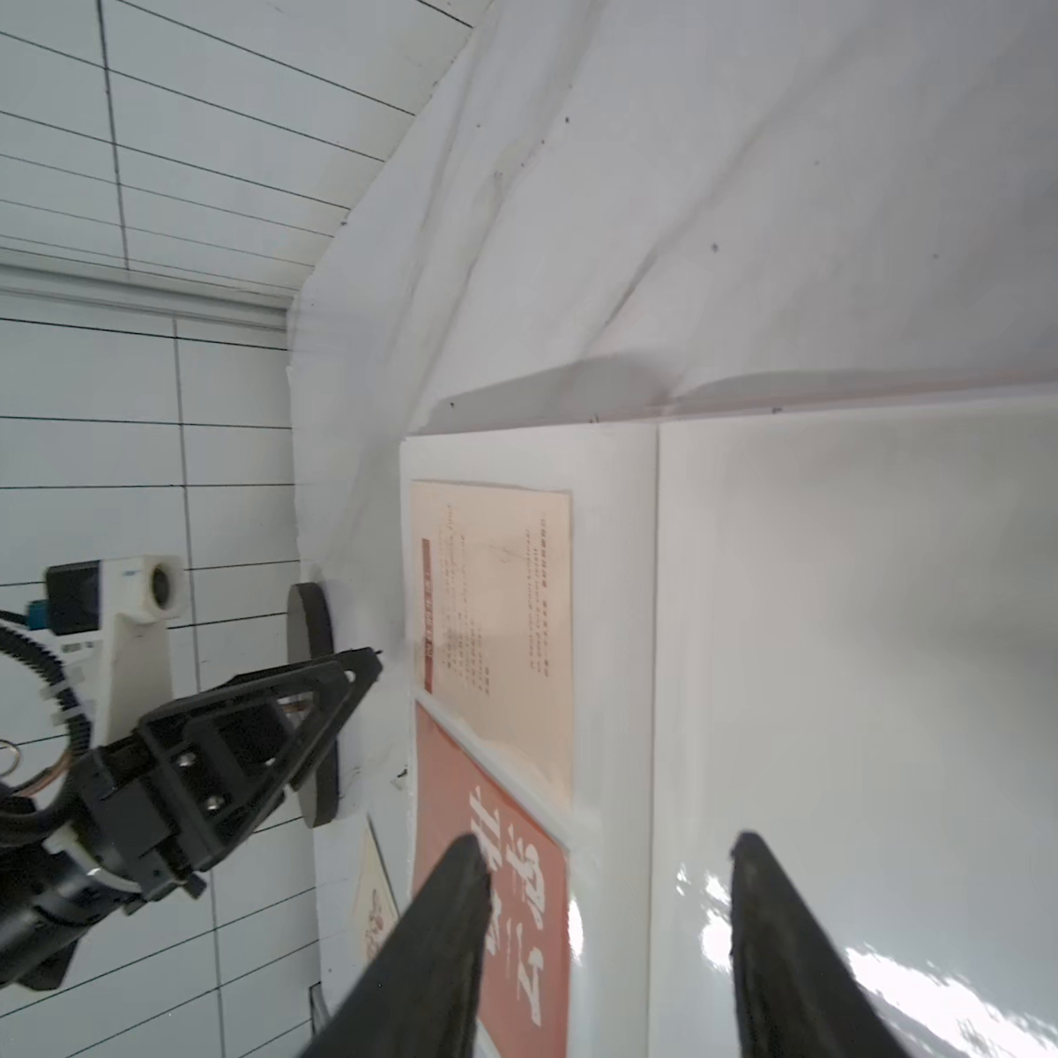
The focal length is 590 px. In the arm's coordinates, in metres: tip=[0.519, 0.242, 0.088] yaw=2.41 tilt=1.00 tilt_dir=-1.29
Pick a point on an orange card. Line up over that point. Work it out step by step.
Orange card: pixel (462, 799)
Where the gripper would land: (829, 772)
Offset right in the image ≈ -0.169 m
Offset up in the image ≈ -0.062 m
Image right, in the arm's axes = (cos(yaw), sin(yaw)) = (cos(2.41), sin(2.41)) = (-0.744, 0.668)
Image up, in the arm's axes = (-sin(yaw), cos(yaw)) = (-0.668, -0.744)
Move = offset right × image right + offset up × image up = -0.169 × (-0.744, 0.668) + (-0.062) × (-0.668, -0.744) = (0.167, -0.067) m
New position = tip + move = (0.519, 0.242) + (0.167, -0.067) = (0.686, 0.175) m
Length of the move = √(0.167² + (-0.067)²) = 0.180 m
Lined up before the move (within 0.02 m)? 0.180 ≥ 0.02, so no
